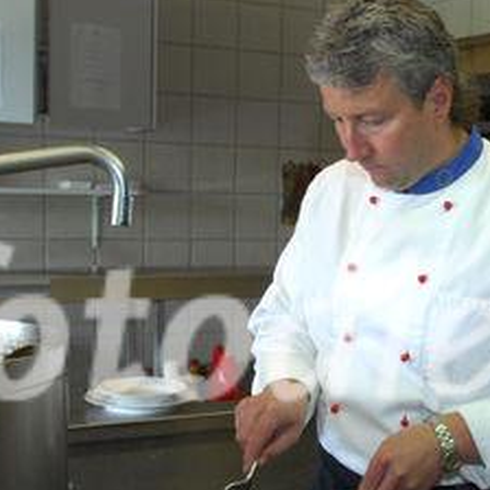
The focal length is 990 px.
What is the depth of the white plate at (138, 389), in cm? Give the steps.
Edges: (88, 391), (189, 391)
True span ≈ 29.1 cm
Apparent span = 189 - 88 = 101 px
Distance = focal length · true span / apparent span = 990 · 29.1 / 101 = 285.2 cm
